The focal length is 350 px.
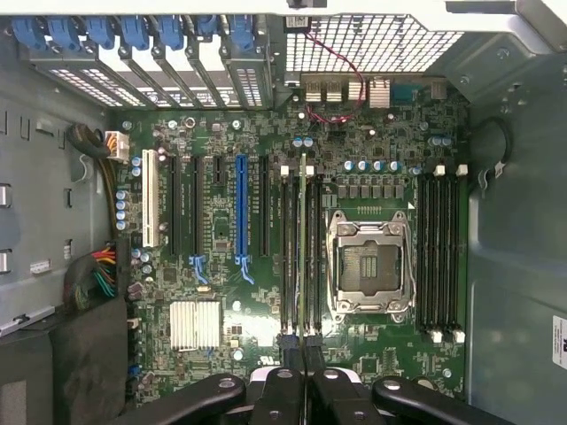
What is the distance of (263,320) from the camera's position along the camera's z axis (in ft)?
1.057

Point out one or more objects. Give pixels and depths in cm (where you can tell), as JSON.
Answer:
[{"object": "ram", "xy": [304, 249]}, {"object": "motherboard", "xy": [266, 311], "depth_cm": 32.2}]

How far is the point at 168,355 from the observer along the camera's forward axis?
0.323m

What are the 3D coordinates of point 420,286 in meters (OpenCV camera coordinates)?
(0.126, 0.064, 0.318)

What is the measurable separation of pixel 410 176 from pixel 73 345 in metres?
0.296

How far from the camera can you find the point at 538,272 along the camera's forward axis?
9.07 inches

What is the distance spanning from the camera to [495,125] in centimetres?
27.6

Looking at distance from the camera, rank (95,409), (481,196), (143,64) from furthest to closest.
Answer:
1. (481,196)
2. (95,409)
3. (143,64)

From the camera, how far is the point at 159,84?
256 mm

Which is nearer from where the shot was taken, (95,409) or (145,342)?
(95,409)

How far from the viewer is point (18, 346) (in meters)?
0.193

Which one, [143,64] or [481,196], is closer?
[143,64]

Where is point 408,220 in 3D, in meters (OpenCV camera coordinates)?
(0.116, 0.003, 0.320)

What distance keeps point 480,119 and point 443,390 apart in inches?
9.79

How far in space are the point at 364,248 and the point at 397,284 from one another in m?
0.046

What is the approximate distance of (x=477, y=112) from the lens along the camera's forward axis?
0.992ft

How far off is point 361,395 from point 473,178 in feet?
0.930

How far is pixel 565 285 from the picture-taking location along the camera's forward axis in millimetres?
205
